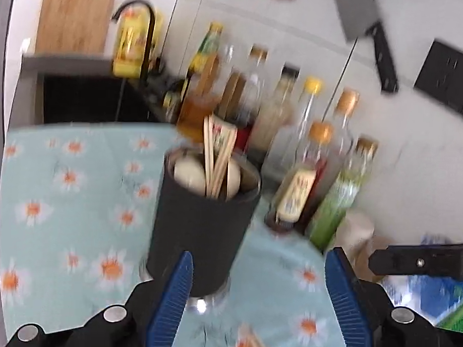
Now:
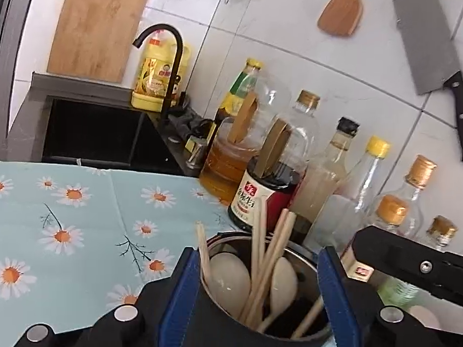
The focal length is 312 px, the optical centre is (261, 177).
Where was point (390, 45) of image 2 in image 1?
[325, 3]
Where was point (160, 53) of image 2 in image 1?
[135, 24]
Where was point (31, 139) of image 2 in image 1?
[28, 114]
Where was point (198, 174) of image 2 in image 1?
[175, 123]
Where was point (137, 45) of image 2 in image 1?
[114, 19]
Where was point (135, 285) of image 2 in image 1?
[129, 206]
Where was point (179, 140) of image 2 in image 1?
[158, 99]
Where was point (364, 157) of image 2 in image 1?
[303, 94]
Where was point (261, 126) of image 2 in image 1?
[223, 77]
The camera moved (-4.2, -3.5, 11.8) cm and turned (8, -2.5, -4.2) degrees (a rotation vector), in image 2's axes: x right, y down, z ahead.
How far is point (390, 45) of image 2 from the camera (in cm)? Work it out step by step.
Same point in image 1: (325, 3)
Lens distortion: too large to triangulate
Estimated depth ≈ 44.7 cm
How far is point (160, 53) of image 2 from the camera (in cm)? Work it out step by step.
Same point in image 1: (135, 24)
Lens distortion: too large to triangulate
Estimated depth ≈ 86.6 cm
